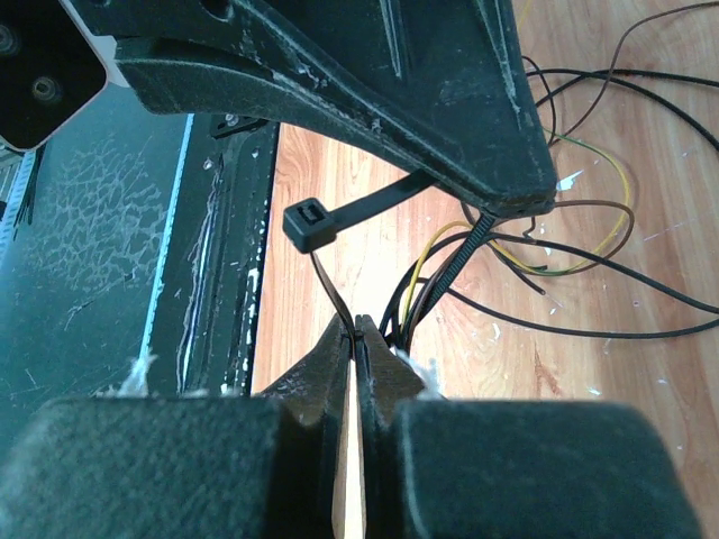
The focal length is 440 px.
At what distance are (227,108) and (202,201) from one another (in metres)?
0.320

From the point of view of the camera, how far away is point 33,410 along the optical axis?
448mm

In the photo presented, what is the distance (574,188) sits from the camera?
258 millimetres

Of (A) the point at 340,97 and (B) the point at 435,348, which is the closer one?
(A) the point at 340,97

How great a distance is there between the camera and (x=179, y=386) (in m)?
0.361

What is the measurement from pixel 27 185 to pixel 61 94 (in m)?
0.627

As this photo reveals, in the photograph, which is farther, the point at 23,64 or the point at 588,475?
the point at 23,64

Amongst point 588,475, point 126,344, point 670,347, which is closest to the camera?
point 588,475

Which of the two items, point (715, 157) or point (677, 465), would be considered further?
point (715, 157)

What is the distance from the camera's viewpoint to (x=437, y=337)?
270 millimetres

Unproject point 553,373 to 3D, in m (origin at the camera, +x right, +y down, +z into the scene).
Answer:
(0.106, 0.057, 0.233)

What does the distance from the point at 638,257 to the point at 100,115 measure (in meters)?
0.644

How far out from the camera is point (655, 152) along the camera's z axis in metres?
0.243

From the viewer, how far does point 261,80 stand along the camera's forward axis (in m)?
0.106

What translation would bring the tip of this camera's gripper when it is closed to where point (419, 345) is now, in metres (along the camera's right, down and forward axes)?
(0.046, 0.030, 0.124)

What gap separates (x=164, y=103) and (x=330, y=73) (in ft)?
0.216

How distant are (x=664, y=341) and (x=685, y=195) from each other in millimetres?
79

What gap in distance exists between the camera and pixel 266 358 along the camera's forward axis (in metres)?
0.328

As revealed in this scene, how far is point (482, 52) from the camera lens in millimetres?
91

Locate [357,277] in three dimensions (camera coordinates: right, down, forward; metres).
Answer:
(0.001, 0.008, 0.310)

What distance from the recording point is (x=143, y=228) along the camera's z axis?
0.456 meters

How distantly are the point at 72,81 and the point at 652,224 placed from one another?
26.9 cm

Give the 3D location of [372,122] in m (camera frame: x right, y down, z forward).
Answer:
(0.003, -0.030, 0.092)

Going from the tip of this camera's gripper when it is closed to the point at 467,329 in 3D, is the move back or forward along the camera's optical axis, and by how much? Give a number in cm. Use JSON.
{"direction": "forward", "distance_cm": 11.3}

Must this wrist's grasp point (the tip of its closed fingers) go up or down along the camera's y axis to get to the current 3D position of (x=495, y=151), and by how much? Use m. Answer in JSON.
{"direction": "up", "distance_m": 0.042}

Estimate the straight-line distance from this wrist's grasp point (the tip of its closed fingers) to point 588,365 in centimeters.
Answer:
15.3

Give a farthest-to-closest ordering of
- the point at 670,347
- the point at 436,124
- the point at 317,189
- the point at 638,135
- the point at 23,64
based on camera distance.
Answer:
the point at 317,189 → the point at 638,135 → the point at 670,347 → the point at 23,64 → the point at 436,124
